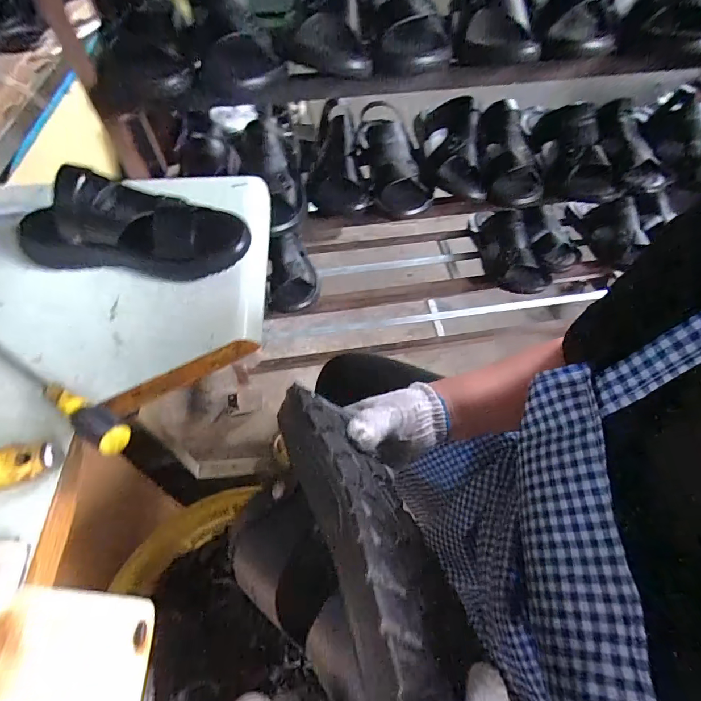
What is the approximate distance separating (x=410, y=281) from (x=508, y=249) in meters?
0.24

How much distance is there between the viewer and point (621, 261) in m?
0.96

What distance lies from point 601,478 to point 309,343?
1.21 metres

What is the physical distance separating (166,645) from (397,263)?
920 millimetres

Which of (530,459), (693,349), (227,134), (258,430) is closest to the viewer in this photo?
(693,349)

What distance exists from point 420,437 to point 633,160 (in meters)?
0.71

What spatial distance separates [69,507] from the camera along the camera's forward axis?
377 mm

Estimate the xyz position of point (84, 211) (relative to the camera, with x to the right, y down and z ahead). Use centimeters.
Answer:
(-28.3, -14.9, 44.7)

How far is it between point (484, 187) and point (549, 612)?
682 millimetres

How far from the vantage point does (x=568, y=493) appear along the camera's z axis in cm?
25.2

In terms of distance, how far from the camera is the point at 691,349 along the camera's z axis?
8.35 inches

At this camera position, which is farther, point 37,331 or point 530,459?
point 37,331

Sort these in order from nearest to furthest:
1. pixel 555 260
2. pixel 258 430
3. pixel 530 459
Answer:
pixel 530 459 → pixel 555 260 → pixel 258 430

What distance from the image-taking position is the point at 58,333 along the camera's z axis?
1.541 ft

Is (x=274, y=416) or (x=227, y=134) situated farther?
(x=274, y=416)

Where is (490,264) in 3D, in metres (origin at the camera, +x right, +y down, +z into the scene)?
(0.337, -0.207, 0.959)

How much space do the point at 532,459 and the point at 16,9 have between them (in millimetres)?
1548

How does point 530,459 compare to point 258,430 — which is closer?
point 530,459

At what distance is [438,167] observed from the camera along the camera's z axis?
0.72 metres

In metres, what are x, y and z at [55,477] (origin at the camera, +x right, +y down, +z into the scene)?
(-0.261, 0.113, 0.375)

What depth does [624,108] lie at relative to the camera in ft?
2.37

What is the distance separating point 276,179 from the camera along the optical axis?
0.72m

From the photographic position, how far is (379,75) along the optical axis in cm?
51.9
